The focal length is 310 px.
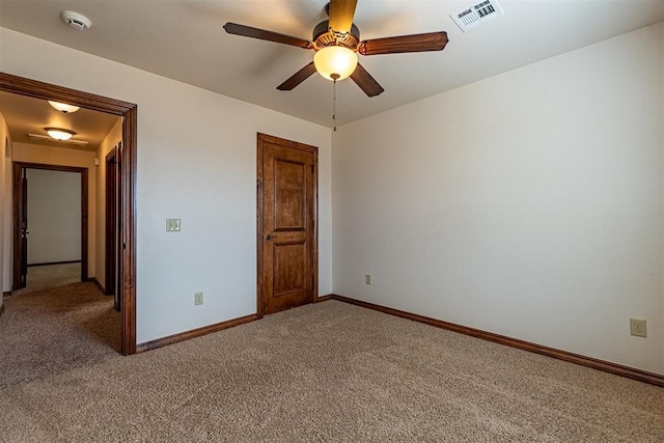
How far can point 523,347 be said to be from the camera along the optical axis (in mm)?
2547

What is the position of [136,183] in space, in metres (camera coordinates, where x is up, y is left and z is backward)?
(0.31, 1.60, -2.54)

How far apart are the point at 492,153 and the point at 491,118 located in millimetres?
304

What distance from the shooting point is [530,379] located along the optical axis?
208cm

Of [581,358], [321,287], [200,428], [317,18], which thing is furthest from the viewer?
[321,287]

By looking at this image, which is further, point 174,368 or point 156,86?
point 156,86

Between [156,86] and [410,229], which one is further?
[410,229]

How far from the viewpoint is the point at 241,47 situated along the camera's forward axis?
2232 millimetres

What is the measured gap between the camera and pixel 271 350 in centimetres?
255

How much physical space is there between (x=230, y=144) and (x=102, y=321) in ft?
7.79

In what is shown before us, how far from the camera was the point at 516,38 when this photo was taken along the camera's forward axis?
216 cm

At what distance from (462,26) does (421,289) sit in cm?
235

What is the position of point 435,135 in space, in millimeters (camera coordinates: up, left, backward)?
(869, -1042, -3141)

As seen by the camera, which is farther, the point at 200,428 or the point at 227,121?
the point at 227,121

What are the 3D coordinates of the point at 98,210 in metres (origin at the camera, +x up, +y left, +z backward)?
(0.19, 3.94, -5.24)

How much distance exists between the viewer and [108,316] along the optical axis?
353cm

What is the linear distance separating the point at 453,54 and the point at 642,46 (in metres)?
1.18

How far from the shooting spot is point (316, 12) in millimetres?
1869

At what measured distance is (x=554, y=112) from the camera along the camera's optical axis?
2406 millimetres

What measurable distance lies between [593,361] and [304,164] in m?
3.29

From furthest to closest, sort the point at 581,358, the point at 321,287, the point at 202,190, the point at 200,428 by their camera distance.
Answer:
1. the point at 321,287
2. the point at 202,190
3. the point at 581,358
4. the point at 200,428

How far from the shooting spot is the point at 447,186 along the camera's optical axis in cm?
305

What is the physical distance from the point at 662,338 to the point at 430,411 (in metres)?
1.64
